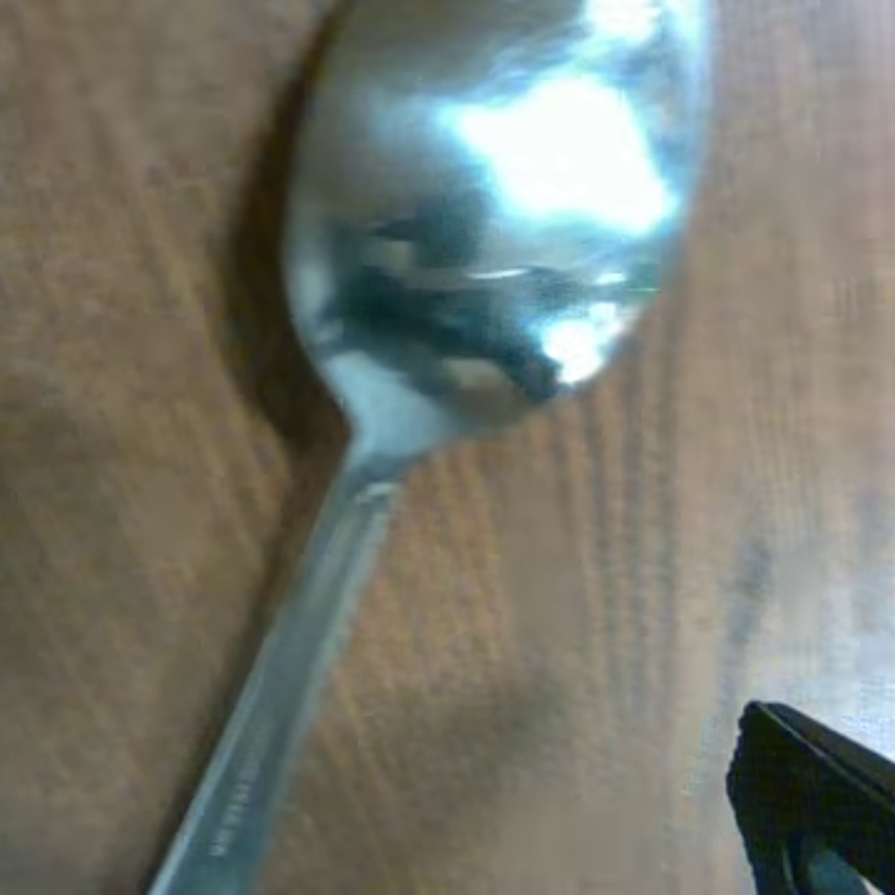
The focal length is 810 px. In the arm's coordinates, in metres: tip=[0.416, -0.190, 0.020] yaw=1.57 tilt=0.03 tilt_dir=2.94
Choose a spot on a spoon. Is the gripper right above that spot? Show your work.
Spoon: pixel (505, 185)
Going straight down, the gripper lands at: (334, 609)
Error right in the image ≈ 0.018 m
Error up in the image ≈ 0.061 m
Image right, in the arm's axes = (cos(yaw), sin(yaw)) = (cos(1.57), sin(1.57)) = (0.001, 1.000)
Image up, in the arm's axes = (-sin(yaw), cos(yaw)) = (-1.000, 0.001)
Move = error right × image right + error up × image up = 0.018 × (0.001, 1.000) + 0.061 × (-1.000, 0.001) = (-0.061, 0.018) m
Goal = tip + move = (0.416, -0.190) + (-0.061, 0.018) = (0.355, -0.172) m
Distance to move = √((-0.061)² + 0.018²) = 0.064 m
Lined up (within 0.02 m)? 0.064 ≥ 0.02, so no
